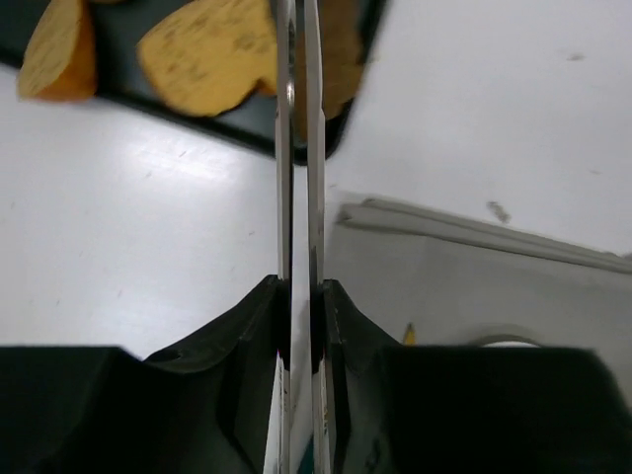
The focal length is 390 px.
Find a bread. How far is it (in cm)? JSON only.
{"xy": [57, 71], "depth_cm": 25.9}
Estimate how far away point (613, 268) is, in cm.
41.9
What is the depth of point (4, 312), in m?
0.356
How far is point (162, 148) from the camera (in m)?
0.347
